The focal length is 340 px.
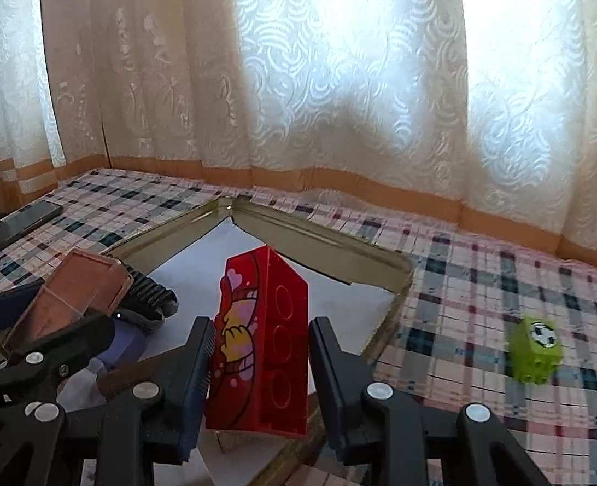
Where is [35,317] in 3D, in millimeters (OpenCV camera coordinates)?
(-124, 37, 121)

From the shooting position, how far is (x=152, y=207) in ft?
1.367

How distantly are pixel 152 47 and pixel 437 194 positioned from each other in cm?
43.8

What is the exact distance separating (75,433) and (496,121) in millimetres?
401

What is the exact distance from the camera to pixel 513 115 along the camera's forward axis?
284 millimetres

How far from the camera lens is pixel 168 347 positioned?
210mm

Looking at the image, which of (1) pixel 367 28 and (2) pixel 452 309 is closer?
(2) pixel 452 309

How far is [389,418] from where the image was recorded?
68mm

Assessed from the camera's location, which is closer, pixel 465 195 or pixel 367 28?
pixel 367 28

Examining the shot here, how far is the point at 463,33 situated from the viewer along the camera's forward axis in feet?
0.856

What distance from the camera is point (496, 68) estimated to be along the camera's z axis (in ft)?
0.883

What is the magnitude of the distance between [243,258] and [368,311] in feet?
0.528

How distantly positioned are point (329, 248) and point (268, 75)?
0.224 meters

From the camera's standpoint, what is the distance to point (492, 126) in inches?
12.03

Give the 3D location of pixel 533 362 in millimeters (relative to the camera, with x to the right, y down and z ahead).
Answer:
(169, 83, 184)

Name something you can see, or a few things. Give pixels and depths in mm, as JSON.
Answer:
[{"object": "green toy cube", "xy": [534, 347], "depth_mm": 185}, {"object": "red toy block", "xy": [263, 345], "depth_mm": 96}]

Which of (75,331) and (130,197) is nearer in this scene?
(75,331)

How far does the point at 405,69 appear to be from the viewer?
0.311m
